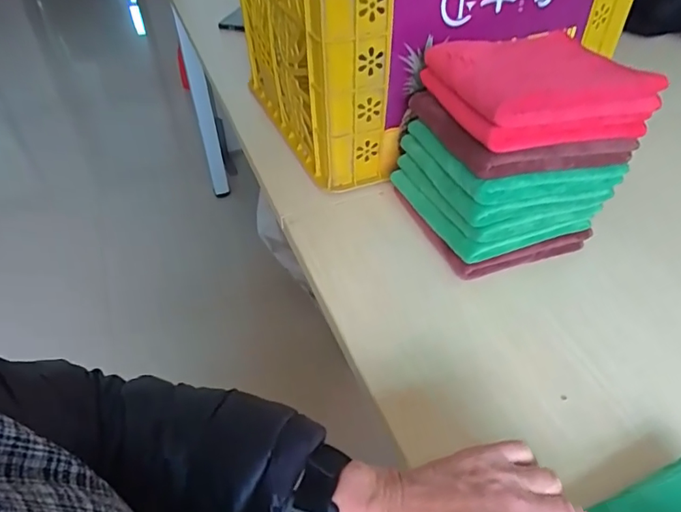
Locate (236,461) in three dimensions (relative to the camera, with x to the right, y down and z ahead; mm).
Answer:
(-62, 122, 304)

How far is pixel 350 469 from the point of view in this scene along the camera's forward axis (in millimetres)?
324

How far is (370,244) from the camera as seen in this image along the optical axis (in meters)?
0.661

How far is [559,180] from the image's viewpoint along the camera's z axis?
20.02 inches

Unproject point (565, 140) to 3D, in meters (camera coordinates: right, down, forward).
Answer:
(0.211, -0.109, 0.480)

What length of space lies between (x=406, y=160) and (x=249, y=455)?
43.1cm

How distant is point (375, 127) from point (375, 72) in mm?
73

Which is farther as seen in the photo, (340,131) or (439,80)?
(340,131)

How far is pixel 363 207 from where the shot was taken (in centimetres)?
68.8

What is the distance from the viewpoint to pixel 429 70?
0.585 m

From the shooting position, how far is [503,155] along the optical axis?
474mm

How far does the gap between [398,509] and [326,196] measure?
0.483 m

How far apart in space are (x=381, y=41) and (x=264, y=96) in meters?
0.389

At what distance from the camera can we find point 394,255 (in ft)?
2.113

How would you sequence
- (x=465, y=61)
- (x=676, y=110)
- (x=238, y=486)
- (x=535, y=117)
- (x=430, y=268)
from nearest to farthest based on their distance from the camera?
(x=238, y=486), (x=535, y=117), (x=465, y=61), (x=430, y=268), (x=676, y=110)

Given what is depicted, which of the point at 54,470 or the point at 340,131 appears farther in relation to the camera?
the point at 340,131

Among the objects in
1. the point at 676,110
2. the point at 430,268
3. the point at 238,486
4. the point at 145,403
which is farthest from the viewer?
the point at 676,110

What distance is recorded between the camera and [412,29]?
61.4 centimetres

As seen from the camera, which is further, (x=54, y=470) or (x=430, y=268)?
(x=430, y=268)

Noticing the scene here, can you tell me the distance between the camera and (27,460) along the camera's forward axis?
206mm

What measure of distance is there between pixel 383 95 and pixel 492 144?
0.715 ft

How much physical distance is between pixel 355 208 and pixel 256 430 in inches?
16.33

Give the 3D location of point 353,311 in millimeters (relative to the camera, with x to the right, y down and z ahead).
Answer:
(17, 70, 643)
